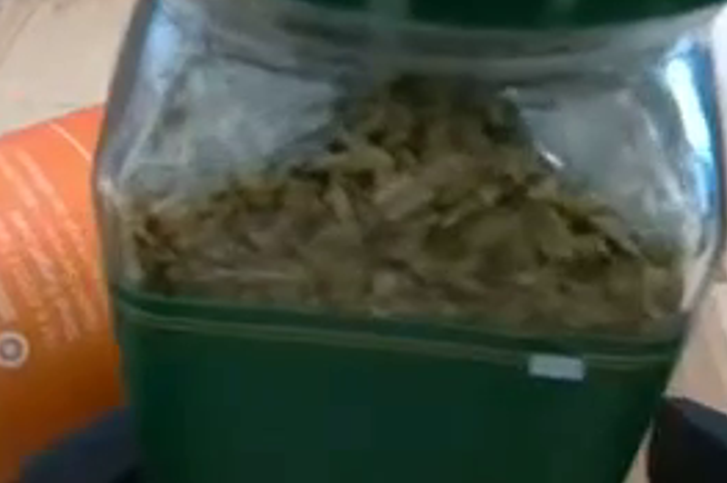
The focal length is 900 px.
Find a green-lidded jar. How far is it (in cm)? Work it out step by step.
Pixel: (413, 205)
Opposite edges: (109, 267), (709, 267)
Size in the image = 709 - 109 = 600 px
True size ≈ 4.3 cm
Depth = focal length × true size / size in the image = 900 × 4.3 / 600 = 6.5 cm
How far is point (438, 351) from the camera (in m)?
0.07
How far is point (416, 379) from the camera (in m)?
0.07
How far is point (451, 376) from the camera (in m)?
0.07
